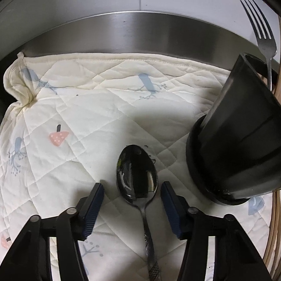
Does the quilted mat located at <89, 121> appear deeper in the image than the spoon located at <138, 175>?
yes
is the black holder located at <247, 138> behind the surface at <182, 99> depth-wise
no
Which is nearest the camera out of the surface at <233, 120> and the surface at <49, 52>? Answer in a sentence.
In the depth comparison of the surface at <233, 120> and the surface at <49, 52>, the closer one is the surface at <233, 120>.
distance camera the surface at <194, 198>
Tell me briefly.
The surface at <194, 198> sits 11.8 cm from the camera.
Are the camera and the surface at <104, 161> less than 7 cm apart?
no
